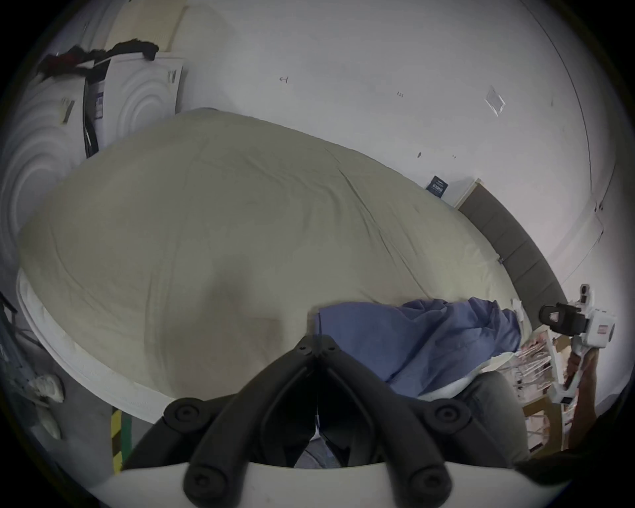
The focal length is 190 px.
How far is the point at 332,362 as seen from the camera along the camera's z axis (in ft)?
0.242

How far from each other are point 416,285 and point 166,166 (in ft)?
1.987

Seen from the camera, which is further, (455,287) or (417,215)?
(417,215)

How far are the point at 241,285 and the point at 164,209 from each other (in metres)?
0.193

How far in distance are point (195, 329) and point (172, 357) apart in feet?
0.136

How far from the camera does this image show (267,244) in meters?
0.275

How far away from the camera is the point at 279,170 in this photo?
0.442 metres

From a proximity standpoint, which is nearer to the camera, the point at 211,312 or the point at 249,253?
the point at 211,312

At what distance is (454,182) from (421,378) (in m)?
1.552

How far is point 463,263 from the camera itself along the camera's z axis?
0.557 meters

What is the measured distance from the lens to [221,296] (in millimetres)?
196

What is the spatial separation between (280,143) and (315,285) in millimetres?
580

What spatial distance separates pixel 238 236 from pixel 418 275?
0.371 m

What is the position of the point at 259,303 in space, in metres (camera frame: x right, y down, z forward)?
(-0.069, 0.058, 0.211)

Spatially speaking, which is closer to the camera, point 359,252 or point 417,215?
point 359,252

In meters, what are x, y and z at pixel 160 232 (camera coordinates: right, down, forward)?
(-0.227, -0.031, 0.209)

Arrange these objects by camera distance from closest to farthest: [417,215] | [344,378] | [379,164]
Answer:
[344,378] → [417,215] → [379,164]

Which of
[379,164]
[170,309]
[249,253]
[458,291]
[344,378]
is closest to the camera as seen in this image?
[344,378]

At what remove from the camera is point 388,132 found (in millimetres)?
944

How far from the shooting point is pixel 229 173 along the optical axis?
14.09 inches

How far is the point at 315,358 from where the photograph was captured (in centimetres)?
8.0

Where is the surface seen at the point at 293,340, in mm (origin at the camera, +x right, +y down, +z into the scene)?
(-27, 97, 196)

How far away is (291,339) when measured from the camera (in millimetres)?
196
